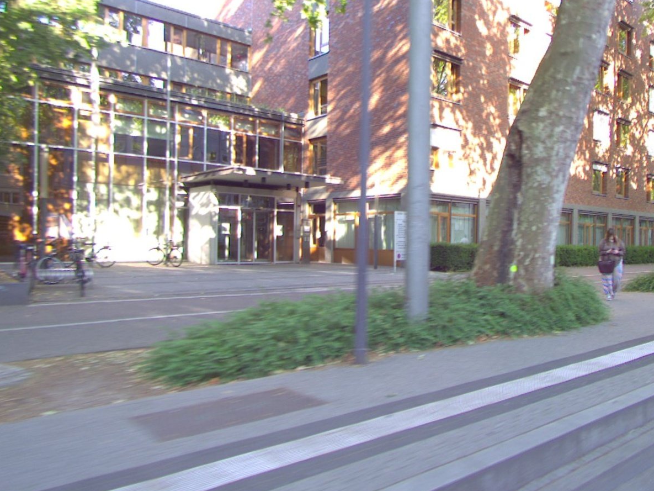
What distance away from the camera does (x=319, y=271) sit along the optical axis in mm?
19695

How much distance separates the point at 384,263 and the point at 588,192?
1532 cm

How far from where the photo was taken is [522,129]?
7.88m

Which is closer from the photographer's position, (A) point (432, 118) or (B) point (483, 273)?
(A) point (432, 118)

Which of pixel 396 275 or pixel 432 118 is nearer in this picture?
pixel 432 118

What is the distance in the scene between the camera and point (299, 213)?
94.1ft

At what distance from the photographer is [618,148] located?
1338 inches

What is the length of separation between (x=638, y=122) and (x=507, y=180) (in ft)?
111

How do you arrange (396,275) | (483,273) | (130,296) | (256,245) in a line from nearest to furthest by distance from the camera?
(483,273)
(130,296)
(396,275)
(256,245)

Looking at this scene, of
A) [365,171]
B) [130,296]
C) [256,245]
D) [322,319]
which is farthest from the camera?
[256,245]

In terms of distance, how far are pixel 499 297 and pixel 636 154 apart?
34.4 metres

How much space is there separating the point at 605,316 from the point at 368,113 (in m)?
5.30

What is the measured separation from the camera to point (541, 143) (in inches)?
301

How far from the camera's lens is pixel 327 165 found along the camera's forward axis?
27.1 meters

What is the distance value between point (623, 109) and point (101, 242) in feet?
105

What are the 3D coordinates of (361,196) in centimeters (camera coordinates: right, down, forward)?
(34, -45, 529)

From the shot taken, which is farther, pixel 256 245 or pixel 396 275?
pixel 256 245

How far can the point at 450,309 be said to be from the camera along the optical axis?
6454mm

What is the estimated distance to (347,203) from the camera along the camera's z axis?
1045 inches

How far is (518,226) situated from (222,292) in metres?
7.39

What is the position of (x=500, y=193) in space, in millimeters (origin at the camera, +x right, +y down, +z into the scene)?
(2634, -756, 8204)

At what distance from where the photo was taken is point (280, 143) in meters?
27.9

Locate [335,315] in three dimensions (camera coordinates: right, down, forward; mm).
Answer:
(95, 700, 5678)
